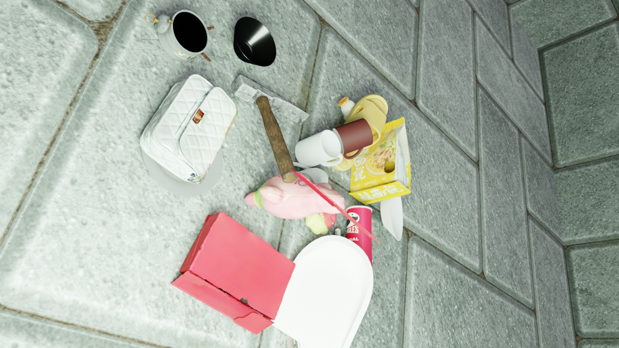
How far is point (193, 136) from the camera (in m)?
0.824
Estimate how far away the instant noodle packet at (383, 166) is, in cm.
123.9
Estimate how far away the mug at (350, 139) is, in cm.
115.0
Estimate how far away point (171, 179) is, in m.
0.874
